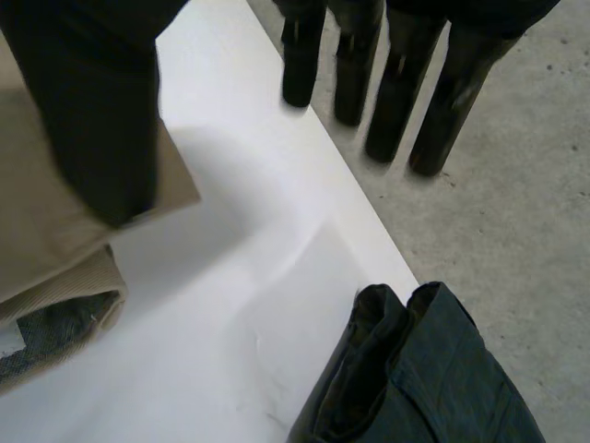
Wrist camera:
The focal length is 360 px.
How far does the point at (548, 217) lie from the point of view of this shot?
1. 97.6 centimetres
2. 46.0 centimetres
2
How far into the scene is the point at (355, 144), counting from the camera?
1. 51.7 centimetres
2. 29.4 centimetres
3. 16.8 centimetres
1
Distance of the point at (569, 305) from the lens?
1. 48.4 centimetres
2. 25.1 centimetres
1
